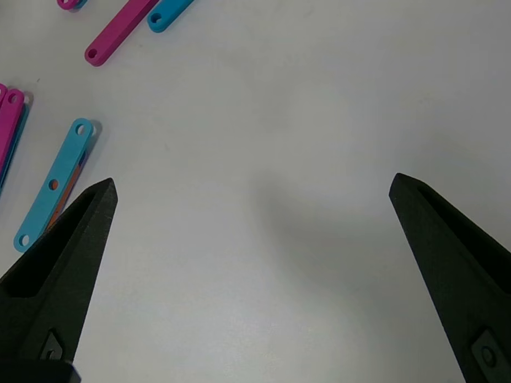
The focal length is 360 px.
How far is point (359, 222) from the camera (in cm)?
23.5
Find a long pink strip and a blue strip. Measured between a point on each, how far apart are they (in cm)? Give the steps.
Long pink strip: pixel (11, 108), depth ≈ 31.4 cm
Blue strip: pixel (72, 150), depth ≈ 29.0 cm
Difference across the image ≈ 7.7 cm
Depth difference = 31.4 − 29.0 = 2.4 cm
Distance = √(difference across the image² + depth difference²) = √(7.7² + 2.4²) = 8.1 cm
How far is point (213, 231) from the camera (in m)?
0.26
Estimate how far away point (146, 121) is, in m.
0.29
